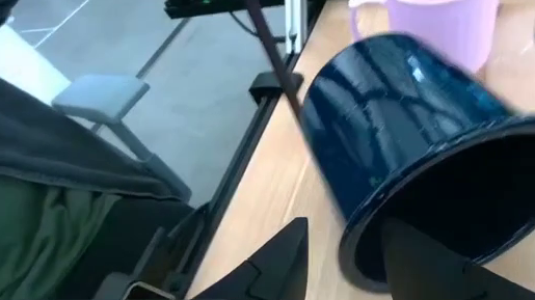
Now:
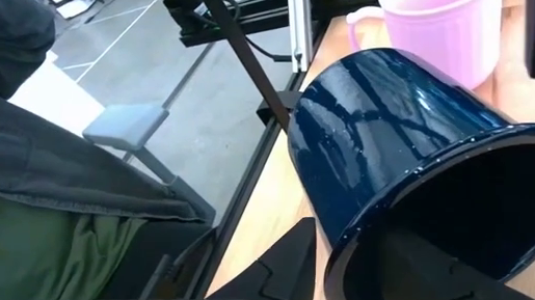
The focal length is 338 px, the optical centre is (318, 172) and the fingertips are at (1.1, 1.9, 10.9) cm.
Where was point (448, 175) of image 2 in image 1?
[458, 159]
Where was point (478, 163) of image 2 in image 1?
[483, 149]
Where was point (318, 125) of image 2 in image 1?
[332, 106]
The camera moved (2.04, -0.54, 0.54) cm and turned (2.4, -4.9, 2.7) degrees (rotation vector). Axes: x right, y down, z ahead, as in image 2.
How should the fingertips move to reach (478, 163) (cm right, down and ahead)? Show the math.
In image 1: (483, 149)
Lens distortion: small
Without the rotation = (483, 149) rotated by (-2.4, 4.9, -2.7) degrees = (519, 154)
Parallax in x = 519 - 478 = 41 px
Pixels from centre = 519 - 318 = 201 px
Depth = (focal length · move right - pixels from centre · move ahead) / parallax = (338 · 2.04 - 201 · 0.54) / 41 = (689.52 - 108.54) / 41 = 580.98 / 41 = 14.2 cm
Right of the camera = (x - centre x) · depth / focal length = (478 - 318) · 14.2 / 338 = 6.7 cm
Down from the camera = (y - centre y) · depth / focal length = (163 - 172) · 14.2 / 338 = -0.4 cm
Offset = (right, down, depth) - fingertips = (6.7, -0.4, 14.2) - (1.1, 1.9, 10.9) = (5.6, -2.3, 3.3) cm
Would closing now pinch that exact spot? no
